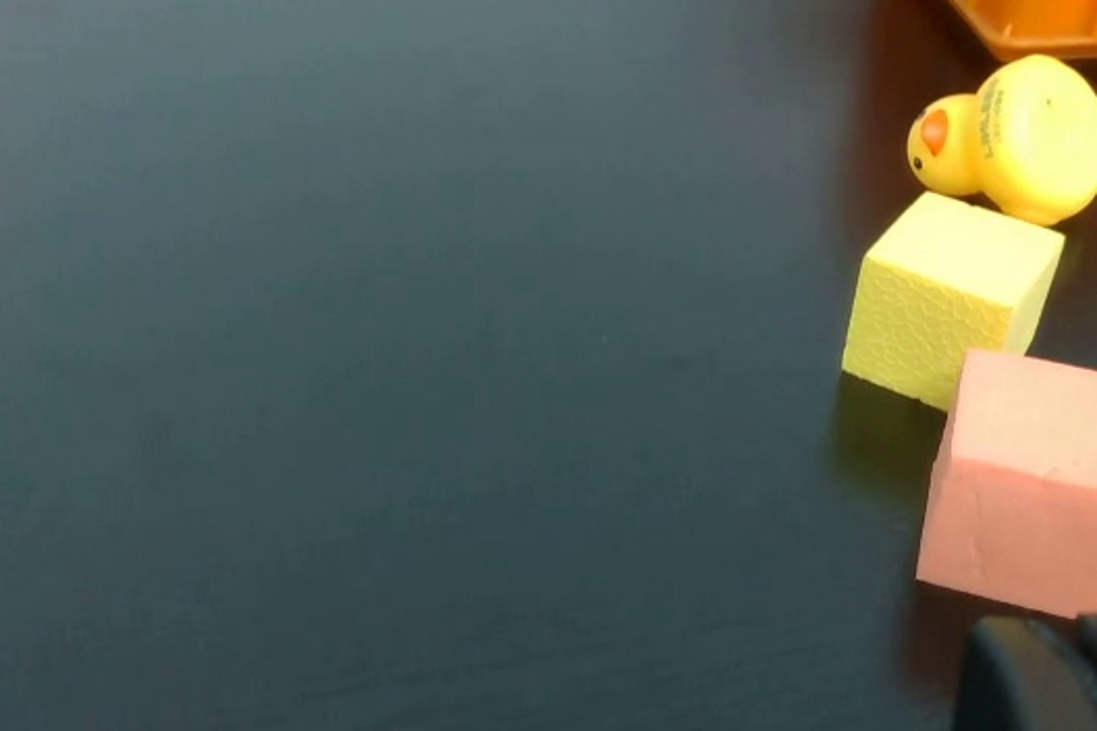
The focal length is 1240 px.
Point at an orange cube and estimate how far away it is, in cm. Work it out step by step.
Location: (1033, 480)
Endpoints: (1012, 602), (1068, 366)
Size in pixels = √((1068 - 1012)² + (602 - 366)²) = 243 px
Actual size ≈ 4.7 cm
Distance from the camera = focal length × actual size / size in pixels = 1240 × 4.7 / 243 = 24.0 cm
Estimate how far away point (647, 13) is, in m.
0.449
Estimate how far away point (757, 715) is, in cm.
22.4
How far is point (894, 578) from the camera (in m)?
0.248
